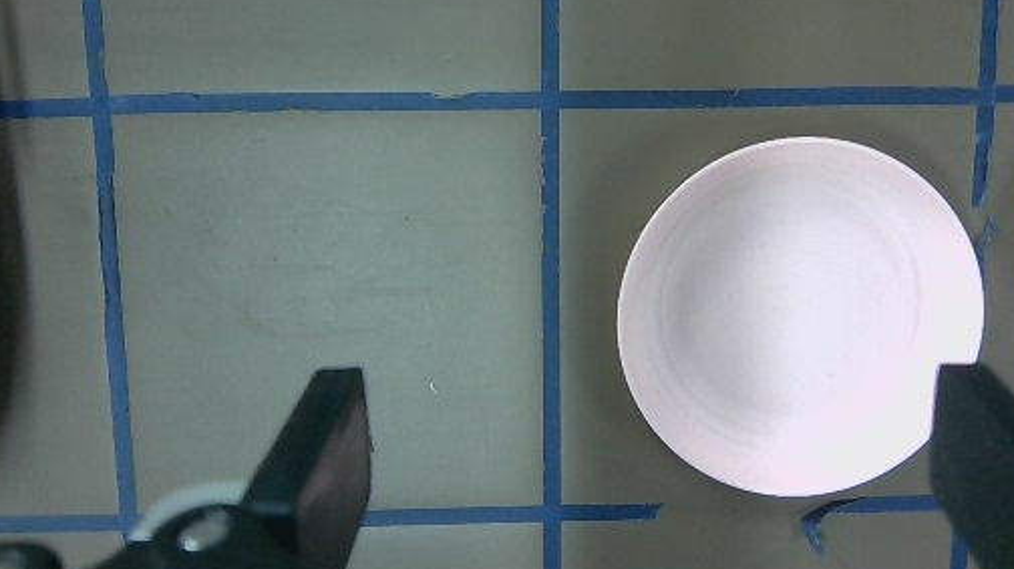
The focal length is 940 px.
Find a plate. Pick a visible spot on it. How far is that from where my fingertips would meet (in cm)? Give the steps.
Where the fingertips would meet: pixel (647, 389), depth ≈ 15.9 cm
Plate: pixel (801, 286), depth ≈ 52.4 cm
Ahead = object depth - fingertip depth = 52.4 - 15.9 = 36.5 cm
Right of the fingertips ≈ 11.2 cm
Down from the fingertips ≈ 3.1 cm
Straight-line distance = sqrt(ahead^2 + right^2 + down^2) = sqrt(36.5^2 + 11.2^2 + 3.1^2) = 38.3 cm
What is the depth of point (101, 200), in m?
0.507
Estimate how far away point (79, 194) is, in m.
0.506
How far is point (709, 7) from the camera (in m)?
0.506
